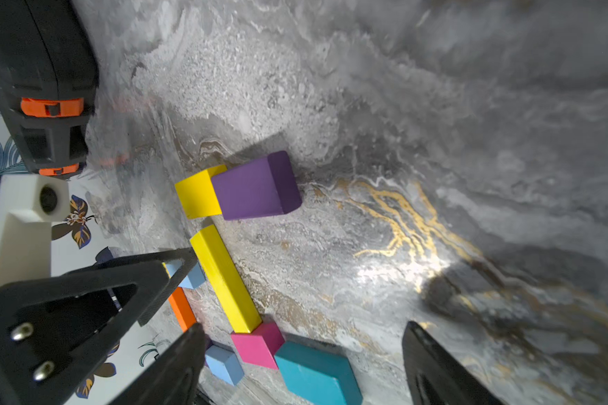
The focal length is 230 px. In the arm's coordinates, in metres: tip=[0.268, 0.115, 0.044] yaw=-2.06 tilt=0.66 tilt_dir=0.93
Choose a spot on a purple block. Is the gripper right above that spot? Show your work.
Purple block: at (257, 188)
Spot straight below the gripper: (354, 282)
Offset right in the picture ≈ -0.053 m
Offset up in the picture ≈ 0.043 m
Picture right, in the arm's axes = (cos(yaw), sin(yaw)) = (cos(-2.06), sin(-2.06)) = (-0.470, -0.883)
Picture up, in the arm's axes = (-sin(yaw), cos(yaw)) = (0.883, -0.470)
Move = offset right × picture right + offset up × picture up = -0.053 × (-0.470, -0.883) + 0.043 × (0.883, -0.470) = (0.063, 0.027) m
Target = tip + move = (0.268, 0.115) + (0.063, 0.027) = (0.331, 0.142) m
Distance to move = √(0.063² + 0.027²) = 0.069 m
Lined up (within 0.02 m)? 0.069 ≥ 0.02, so no
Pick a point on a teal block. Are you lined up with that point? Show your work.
Teal block: at (317, 373)
Spot straight below the gripper: (354, 282)
Offset right in the picture ≈ -0.014 m
Offset up in the picture ≈ -0.064 m
Picture right, in the arm's axes = (cos(yaw), sin(yaw)) = (cos(-2.06), sin(-2.06)) = (-0.470, -0.883)
Picture up, in the arm's axes = (-sin(yaw), cos(yaw)) = (0.883, -0.470)
Move = offset right × picture right + offset up × picture up = -0.014 × (-0.470, -0.883) + (-0.064) × (0.883, -0.470) = (-0.050, 0.042) m
Target = tip + move = (0.268, 0.115) + (-0.050, 0.042) = (0.218, 0.157) m
Distance to move = √((-0.050)² + 0.042²) = 0.065 m
Lined up (within 0.02 m)? 0.065 ≥ 0.02, so no
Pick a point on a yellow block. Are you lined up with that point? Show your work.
Yellow block: at (208, 246)
Spot straight below the gripper: (354, 282)
Offset right in the picture ≈ -0.124 m
Offset up in the picture ≈ -0.018 m, ignoring height (the point only appears above the landing spot because of the viewpoint)
Picture right, in the arm's axes = (cos(yaw), sin(yaw)) = (cos(-2.06), sin(-2.06)) = (-0.470, -0.883)
Picture up, in the arm's axes = (-sin(yaw), cos(yaw)) = (0.883, -0.470)
Move = offset right × picture right + offset up × picture up = -0.124 × (-0.470, -0.883) + (-0.018) × (0.883, -0.470) = (0.042, 0.118) m
Target = tip + move = (0.268, 0.115) + (0.042, 0.118) = (0.310, 0.233) m
Distance to move = √(0.042² + 0.118²) = 0.125 m
Lined up (within 0.02 m)? 0.125 ≥ 0.02, so no
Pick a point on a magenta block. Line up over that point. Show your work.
Magenta block: at (257, 346)
Spot straight below the gripper: (354, 282)
Offset right in the picture ≈ -0.073 m
Offset up in the picture ≈ -0.086 m
Picture right, in the arm's axes = (cos(yaw), sin(yaw)) = (cos(-2.06), sin(-2.06)) = (-0.470, -0.883)
Picture up, in the arm's axes = (-sin(yaw), cos(yaw)) = (0.883, -0.470)
Move = offset right × picture right + offset up × picture up = -0.073 × (-0.470, -0.883) + (-0.086) × (0.883, -0.470) = (-0.042, 0.105) m
Target = tip + move = (0.268, 0.115) + (-0.042, 0.105) = (0.226, 0.220) m
Distance to move = √((-0.042)² + 0.105²) = 0.113 m
Lined up before the move (within 0.02 m)? 0.113 ≥ 0.02, so no
